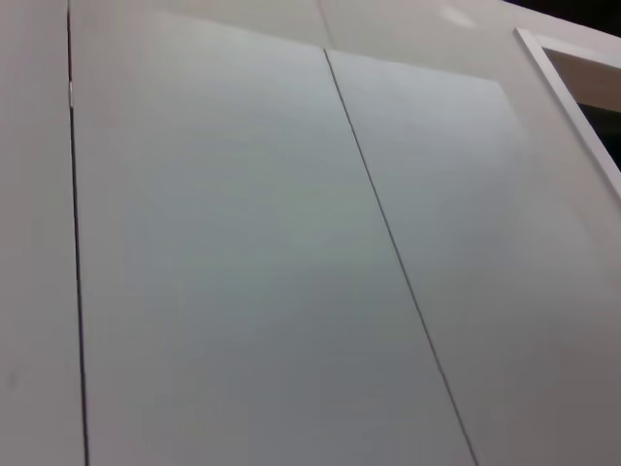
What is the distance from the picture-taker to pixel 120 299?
22.11 inches

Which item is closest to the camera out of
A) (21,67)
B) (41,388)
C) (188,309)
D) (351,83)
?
(41,388)

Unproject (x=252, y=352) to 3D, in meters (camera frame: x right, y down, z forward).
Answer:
(-0.065, 0.120, 0.593)

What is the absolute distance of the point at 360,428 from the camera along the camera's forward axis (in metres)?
0.602

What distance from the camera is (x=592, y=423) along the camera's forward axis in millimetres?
757

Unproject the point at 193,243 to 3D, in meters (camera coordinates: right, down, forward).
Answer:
(-0.133, 0.009, 0.633)

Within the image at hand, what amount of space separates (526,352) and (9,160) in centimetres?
64.9

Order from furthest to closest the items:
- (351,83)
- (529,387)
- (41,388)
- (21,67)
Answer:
(351,83), (529,387), (21,67), (41,388)

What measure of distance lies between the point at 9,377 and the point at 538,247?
74.1 cm

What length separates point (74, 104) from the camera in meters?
0.664

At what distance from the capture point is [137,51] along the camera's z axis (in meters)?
0.754

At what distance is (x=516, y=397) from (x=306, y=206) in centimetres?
34.8

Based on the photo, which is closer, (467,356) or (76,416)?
(76,416)

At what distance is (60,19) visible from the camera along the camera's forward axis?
2.381 feet

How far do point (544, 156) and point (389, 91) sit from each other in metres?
0.332

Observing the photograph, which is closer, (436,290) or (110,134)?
(110,134)

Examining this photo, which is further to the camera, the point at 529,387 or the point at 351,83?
the point at 351,83

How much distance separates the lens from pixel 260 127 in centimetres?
78.0

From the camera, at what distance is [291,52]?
2.969ft

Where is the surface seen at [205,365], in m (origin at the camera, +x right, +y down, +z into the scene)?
(-0.107, 0.125, 0.564)

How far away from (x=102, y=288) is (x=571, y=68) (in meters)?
1.312

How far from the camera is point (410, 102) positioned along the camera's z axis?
0.980 m

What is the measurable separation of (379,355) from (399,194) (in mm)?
262
